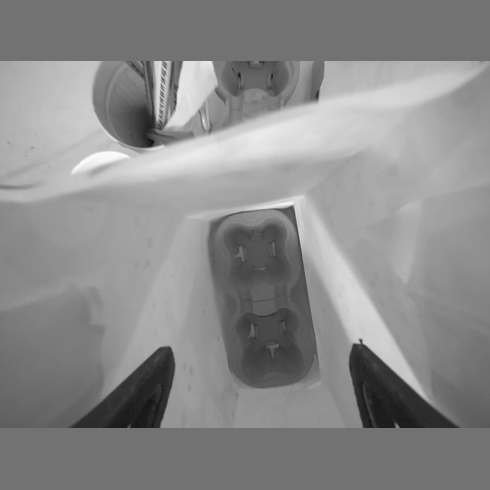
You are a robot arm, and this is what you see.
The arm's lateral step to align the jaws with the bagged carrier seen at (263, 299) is 0.8 cm right.
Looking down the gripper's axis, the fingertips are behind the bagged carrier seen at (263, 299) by 14.2 cm.
